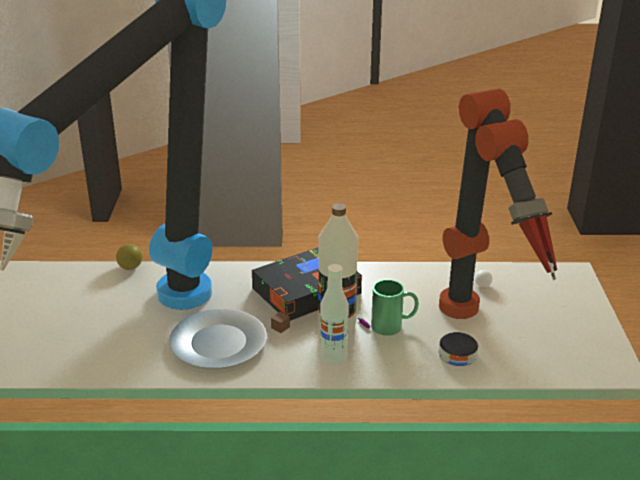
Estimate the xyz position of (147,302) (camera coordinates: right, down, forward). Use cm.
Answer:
(-41.7, 15.1, 210.8)

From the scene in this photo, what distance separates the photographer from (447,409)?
273.9 centimetres

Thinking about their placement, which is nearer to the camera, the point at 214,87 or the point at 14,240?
the point at 14,240

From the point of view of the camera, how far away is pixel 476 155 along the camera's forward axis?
1.844m

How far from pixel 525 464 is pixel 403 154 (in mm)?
2944

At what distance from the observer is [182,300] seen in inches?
81.26

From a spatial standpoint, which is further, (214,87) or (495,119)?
(214,87)

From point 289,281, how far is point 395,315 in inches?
10.94

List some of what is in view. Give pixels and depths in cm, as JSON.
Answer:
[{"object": "ball", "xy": [129, 256], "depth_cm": 218.9}, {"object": "mug", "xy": [389, 307], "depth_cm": 195.8}]

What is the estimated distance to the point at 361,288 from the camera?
7.002 ft

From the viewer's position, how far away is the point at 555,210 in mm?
3850

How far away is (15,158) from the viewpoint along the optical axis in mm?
1545

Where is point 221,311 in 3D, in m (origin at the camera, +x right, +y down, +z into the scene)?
(-0.232, 0.168, 2.052)

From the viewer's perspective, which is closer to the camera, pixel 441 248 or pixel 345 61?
pixel 441 248

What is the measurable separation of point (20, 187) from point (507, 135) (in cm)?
94.2

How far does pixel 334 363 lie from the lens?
1909 millimetres

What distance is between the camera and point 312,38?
186.59 inches

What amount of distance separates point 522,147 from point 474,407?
121.6cm
